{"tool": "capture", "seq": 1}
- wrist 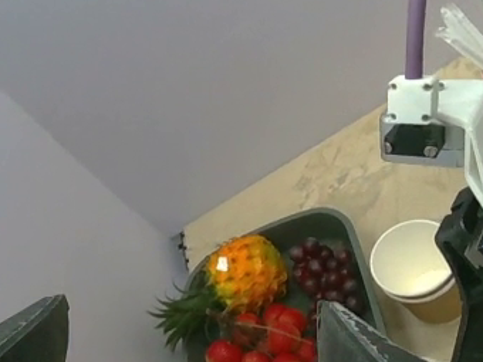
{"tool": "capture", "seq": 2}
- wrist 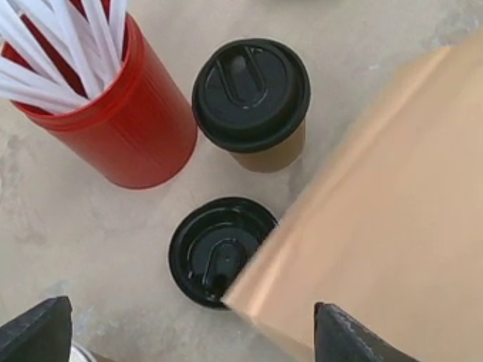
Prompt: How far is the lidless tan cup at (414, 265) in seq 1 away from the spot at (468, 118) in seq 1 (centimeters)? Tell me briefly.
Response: Around 34.7 cm.

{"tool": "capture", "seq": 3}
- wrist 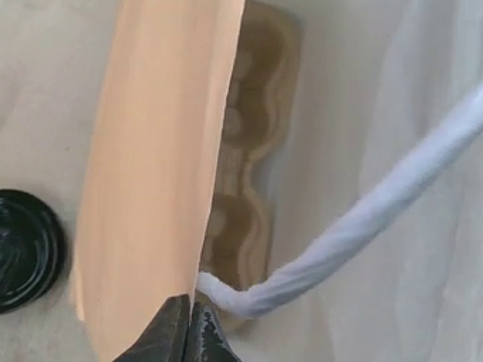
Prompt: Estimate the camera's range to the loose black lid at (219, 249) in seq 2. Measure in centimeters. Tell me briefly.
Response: It's roughly 44.8 cm from the lens.

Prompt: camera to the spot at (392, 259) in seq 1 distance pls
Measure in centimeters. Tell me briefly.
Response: About 57.8 cm.

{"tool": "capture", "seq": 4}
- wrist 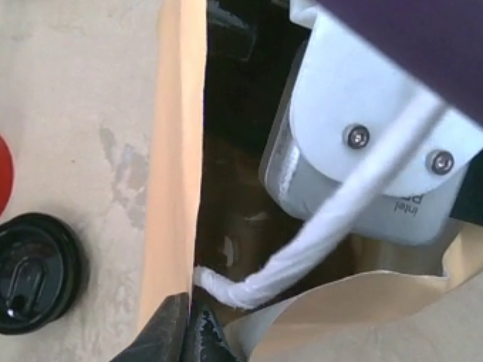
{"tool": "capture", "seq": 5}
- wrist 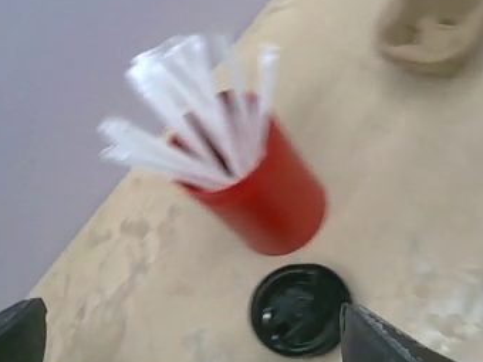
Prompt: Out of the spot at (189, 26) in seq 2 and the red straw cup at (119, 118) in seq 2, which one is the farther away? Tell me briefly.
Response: The spot at (189, 26) in seq 2 is deeper.

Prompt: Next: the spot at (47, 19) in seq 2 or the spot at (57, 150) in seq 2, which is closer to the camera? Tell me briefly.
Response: Closer: the spot at (47, 19) in seq 2

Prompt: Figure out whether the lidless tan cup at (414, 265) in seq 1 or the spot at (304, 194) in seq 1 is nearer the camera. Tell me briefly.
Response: It's the lidless tan cup at (414, 265) in seq 1.

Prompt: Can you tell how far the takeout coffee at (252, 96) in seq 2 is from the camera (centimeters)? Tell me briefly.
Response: Close to 40.2 cm.

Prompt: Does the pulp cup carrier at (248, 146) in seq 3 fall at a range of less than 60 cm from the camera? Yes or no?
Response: yes

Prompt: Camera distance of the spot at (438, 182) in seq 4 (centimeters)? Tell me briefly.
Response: Around 12.2 cm.

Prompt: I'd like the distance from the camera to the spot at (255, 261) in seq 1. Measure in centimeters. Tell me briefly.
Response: Looks like 68.7 cm.

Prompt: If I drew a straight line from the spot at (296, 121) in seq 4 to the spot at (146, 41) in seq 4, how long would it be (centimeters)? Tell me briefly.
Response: The distance is about 36.3 cm.

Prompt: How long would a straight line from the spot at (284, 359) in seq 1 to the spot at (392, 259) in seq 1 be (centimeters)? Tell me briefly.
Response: My estimate is 16.7 cm.

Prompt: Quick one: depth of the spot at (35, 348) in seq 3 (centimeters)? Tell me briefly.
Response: About 40.7 cm.

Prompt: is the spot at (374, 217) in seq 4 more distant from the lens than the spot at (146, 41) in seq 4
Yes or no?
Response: no

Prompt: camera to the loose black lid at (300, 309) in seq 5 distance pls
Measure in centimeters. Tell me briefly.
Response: Looks like 51.8 cm.

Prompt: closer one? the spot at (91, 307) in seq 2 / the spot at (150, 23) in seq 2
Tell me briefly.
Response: I'd say the spot at (91, 307) in seq 2.

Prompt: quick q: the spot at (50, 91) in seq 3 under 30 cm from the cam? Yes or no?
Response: no

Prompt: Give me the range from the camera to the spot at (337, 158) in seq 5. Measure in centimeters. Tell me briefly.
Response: About 61.3 cm from the camera.

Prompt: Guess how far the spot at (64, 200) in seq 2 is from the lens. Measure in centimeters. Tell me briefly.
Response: 52.6 cm or so.

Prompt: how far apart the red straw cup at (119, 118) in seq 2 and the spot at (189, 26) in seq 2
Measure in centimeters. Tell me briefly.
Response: Around 20.1 cm.

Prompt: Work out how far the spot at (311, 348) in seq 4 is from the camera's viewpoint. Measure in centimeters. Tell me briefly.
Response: Maybe 37.4 cm.

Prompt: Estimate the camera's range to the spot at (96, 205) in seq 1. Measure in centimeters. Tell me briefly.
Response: 79.5 cm from the camera.

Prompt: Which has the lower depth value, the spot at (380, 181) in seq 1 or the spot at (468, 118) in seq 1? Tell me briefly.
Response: The spot at (468, 118) in seq 1 is the nearer one.

